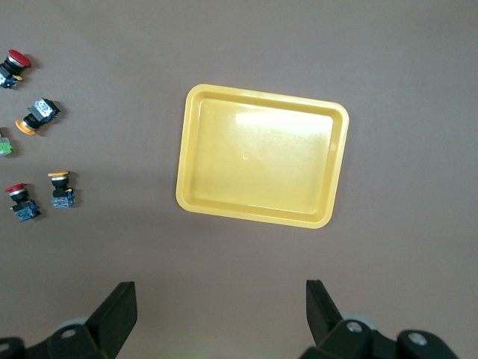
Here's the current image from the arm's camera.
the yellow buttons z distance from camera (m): 0.59
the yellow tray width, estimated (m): 0.33
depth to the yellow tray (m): 0.62
